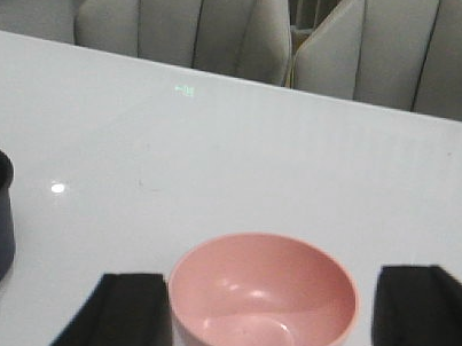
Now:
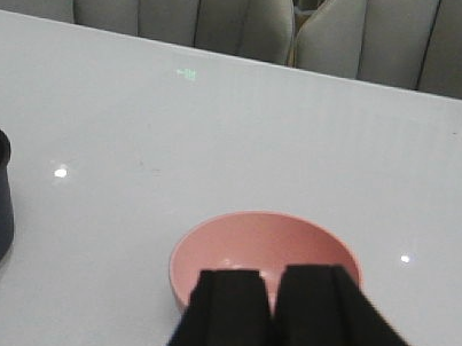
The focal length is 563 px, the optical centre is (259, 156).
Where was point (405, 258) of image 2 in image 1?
hidden
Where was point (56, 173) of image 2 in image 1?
[55, 192]
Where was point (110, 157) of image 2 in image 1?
[110, 177]
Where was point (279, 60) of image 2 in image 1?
[276, 79]
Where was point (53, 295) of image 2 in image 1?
[52, 314]
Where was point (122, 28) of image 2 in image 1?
[121, 48]
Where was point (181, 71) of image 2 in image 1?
[180, 91]
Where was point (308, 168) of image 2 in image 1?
[306, 189]
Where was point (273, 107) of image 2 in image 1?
[271, 127]
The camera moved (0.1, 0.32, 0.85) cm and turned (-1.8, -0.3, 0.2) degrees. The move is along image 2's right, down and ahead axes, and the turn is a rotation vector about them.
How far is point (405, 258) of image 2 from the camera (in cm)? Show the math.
Match in image 1: hidden, so can't triangulate
Estimated depth ≈ 51.0 cm
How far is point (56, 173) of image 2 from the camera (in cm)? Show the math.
Match in image 1: (55, 192)
Lens distortion: small
Corrected for the turn = (55, 192) rotated by (1.8, 0.3, -0.2) degrees = (59, 175)
Parallax in x = 59 - 56 = 3 px, too small to triangulate
Estimated depth ≈ 58.4 cm
